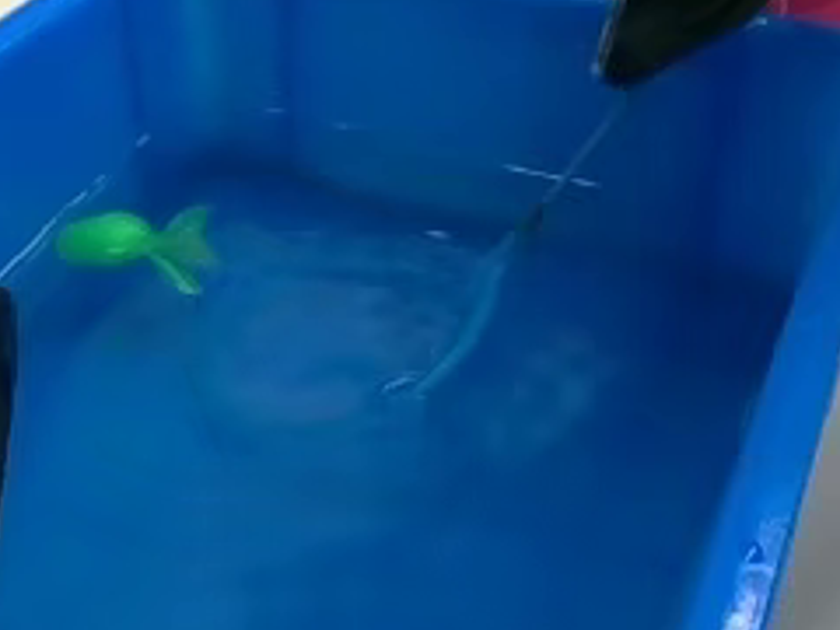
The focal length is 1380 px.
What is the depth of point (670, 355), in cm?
31.2
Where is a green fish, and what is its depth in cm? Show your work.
Position in the image: (117, 239)
Edge pixels: (61, 256), (211, 249)
Apparent size = sqrt((211 - 61)^2 + (256 - 249)^2) = 150 px
True size ≈ 3.8 cm
Distance = focal length * true size / apparent size = 1380 * 3.8 / 150 = 35.0 cm
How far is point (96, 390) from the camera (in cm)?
31.5
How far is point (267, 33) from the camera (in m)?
0.343
